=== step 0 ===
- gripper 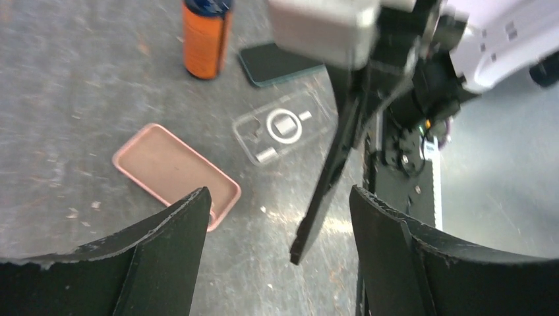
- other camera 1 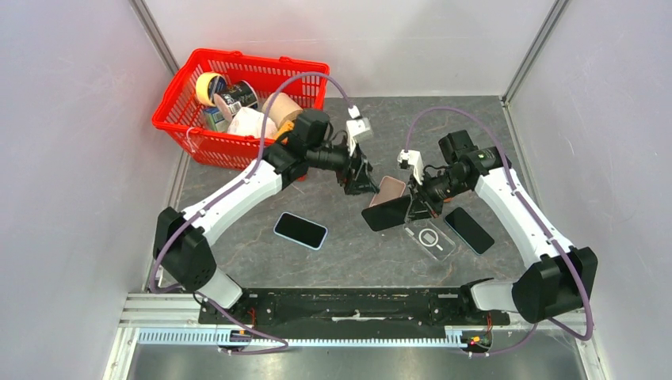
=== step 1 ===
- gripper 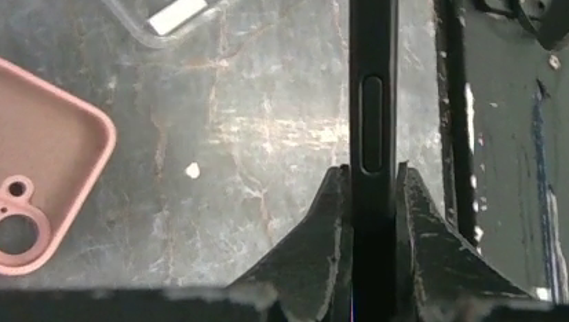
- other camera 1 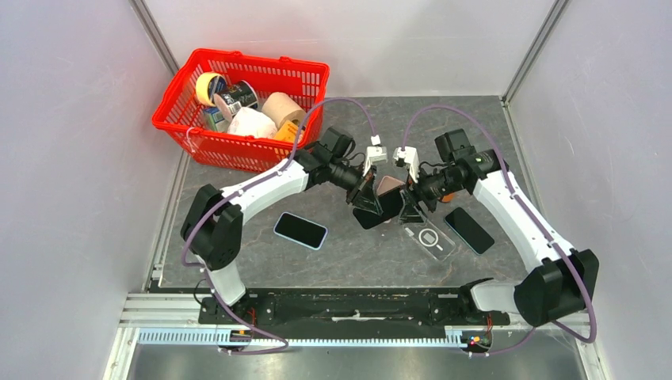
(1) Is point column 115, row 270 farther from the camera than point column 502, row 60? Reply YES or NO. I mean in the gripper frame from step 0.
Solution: NO
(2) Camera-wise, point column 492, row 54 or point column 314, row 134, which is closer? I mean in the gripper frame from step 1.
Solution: Point column 314, row 134 is closer.
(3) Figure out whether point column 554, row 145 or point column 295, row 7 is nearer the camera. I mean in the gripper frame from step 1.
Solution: Point column 295, row 7 is in front.
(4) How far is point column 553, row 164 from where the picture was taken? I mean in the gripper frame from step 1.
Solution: Its depth is about 38.8 centimetres.
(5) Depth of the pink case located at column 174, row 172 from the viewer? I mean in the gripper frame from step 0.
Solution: 37.1 centimetres or so.
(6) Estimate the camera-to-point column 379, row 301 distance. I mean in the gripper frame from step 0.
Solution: About 10.5 centimetres.
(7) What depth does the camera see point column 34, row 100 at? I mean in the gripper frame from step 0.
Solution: 35.1 centimetres or so.
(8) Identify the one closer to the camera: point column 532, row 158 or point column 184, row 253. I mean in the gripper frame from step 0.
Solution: Point column 184, row 253.
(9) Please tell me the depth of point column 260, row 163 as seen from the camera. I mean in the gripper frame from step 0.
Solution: That's 41.1 centimetres.
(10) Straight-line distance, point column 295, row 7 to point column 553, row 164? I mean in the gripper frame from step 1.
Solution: Best guess: 20.7 centimetres.
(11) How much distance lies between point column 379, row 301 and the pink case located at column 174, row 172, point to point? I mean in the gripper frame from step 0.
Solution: ~32.2 centimetres
